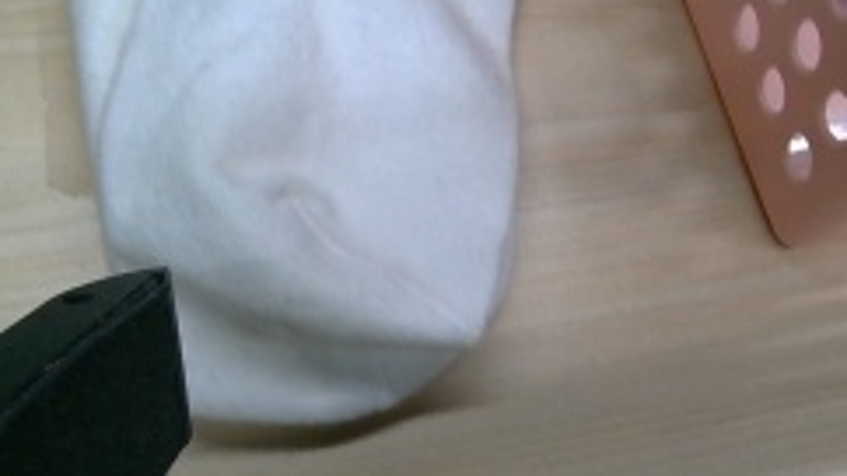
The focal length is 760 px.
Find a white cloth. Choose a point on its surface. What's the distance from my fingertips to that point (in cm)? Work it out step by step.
Where the fingertips would meet: at (569, 341), depth: about 11.2 cm
White cloth: at (292, 5), depth: about 15.3 cm
Forward = object depth - fingertip depth = 15.3 - 11.2 = 4.1 cm
Right of the fingertips: about -5.2 cm
Down from the fingertips: about -6.6 cm
Total distance = sqrt(forward^2 + right^2 + down^2) = sqrt(4.1^2 + (-5.2)^2 + (-6.6)^2) = 9.3 cm
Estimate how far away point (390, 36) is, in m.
0.153
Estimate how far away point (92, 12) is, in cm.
15.7
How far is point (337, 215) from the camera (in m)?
0.139
